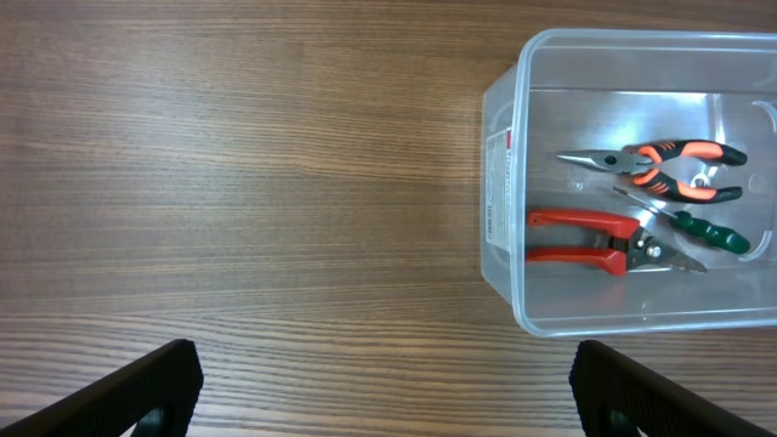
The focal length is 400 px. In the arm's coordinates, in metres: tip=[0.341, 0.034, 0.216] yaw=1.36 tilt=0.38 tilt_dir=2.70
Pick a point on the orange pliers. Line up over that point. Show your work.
Orange pliers: pixel (624, 163)
Going straight down, the gripper lands at: (363, 236)
Offset right in the picture ≈ 0.221 m
Offset up in the picture ≈ 0.063 m
Picture right, in the arm's axes = (cos(yaw), sin(yaw)) = (cos(1.36), sin(1.36)) = (0.209, 0.978)
Picture up, in the arm's axes = (-sin(yaw), cos(yaw)) = (-0.978, 0.209)
Move = offset right × picture right + offset up × picture up = 0.221 × (0.209, 0.978) + 0.063 × (-0.978, 0.209) = (-0.015, 0.229) m
Goal = tip + move = (0.341, 0.034) + (-0.015, 0.229) = (0.326, 0.263) m
Length of the move = √((-0.015)² + 0.229²) = 0.229 m
Lined up before moving (within 0.02 m)? 0.229 ≥ 0.02, so no
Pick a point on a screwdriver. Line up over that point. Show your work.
Screwdriver: pixel (721, 237)
Going straight down, the gripper lands at: (363, 236)
Offset right in the picture ≈ 0.315 m
Offset up in the picture ≈ -0.001 m
Picture right, in the arm's axes = (cos(yaw), sin(yaw)) = (cos(1.36), sin(1.36)) = (0.209, 0.978)
Picture up, in the arm's axes = (-sin(yaw), cos(yaw)) = (-0.978, 0.209)
Move = offset right × picture right + offset up × picture up = 0.315 × (0.209, 0.978) + (-0.001) × (-0.978, 0.209) = (0.067, 0.308) m
Goal = tip + move = (0.341, 0.034) + (0.067, 0.308) = (0.408, 0.342) m
Length of the move = √(0.067² + 0.308²) = 0.315 m
Lined up before moving (within 0.02 m)? 0.315 ≥ 0.02, so no
